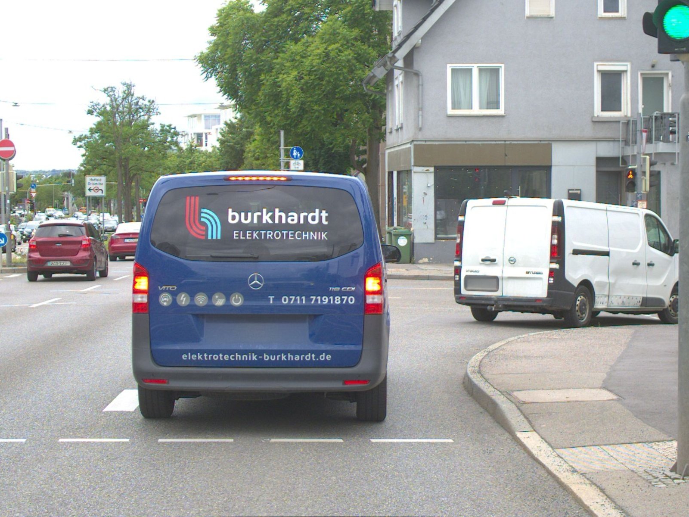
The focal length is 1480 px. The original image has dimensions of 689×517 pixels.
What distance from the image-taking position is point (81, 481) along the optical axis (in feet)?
28.4

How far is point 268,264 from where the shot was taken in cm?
993

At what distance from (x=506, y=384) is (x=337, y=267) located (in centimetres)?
352

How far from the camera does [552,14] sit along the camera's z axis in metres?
43.5

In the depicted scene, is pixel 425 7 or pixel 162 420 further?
pixel 425 7

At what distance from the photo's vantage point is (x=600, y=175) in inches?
1720

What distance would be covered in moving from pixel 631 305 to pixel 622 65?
21.6m

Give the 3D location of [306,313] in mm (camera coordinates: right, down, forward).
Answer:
(-257, 369, 9933)

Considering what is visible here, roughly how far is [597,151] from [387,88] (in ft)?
52.2

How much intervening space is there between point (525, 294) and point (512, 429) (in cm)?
1109

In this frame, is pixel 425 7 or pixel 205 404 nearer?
pixel 205 404

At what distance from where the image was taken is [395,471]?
30.4 ft

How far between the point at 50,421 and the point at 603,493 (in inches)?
189

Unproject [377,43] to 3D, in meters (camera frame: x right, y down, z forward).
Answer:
(1.42, -9.21, 63.77)

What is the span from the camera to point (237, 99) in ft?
204

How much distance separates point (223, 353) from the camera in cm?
996

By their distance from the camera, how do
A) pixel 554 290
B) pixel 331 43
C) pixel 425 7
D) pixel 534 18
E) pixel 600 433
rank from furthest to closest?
pixel 331 43 > pixel 425 7 > pixel 534 18 > pixel 554 290 > pixel 600 433

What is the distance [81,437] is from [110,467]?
1.24 m

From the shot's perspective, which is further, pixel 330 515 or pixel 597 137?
pixel 597 137

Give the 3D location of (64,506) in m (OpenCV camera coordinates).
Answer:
(-1.52, 1.33, 7.98)

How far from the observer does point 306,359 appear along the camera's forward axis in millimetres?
9954

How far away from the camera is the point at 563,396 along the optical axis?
39.6 ft

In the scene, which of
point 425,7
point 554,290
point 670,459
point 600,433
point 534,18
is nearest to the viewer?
point 670,459
